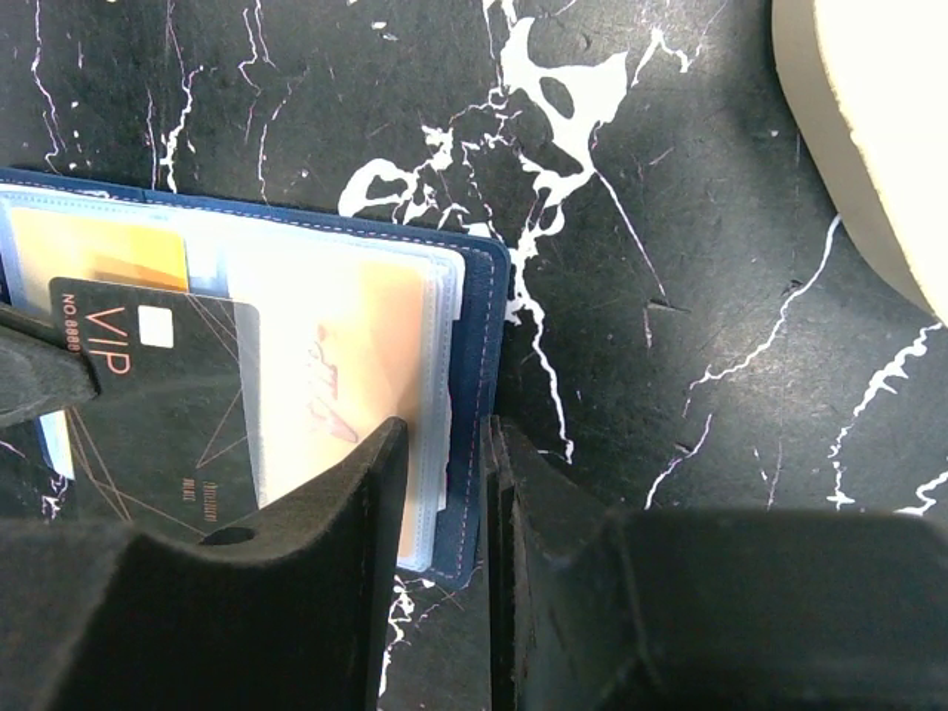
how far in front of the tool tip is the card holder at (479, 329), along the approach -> ~0.014 meters.
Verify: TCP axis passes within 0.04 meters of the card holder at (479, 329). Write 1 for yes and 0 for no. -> 1
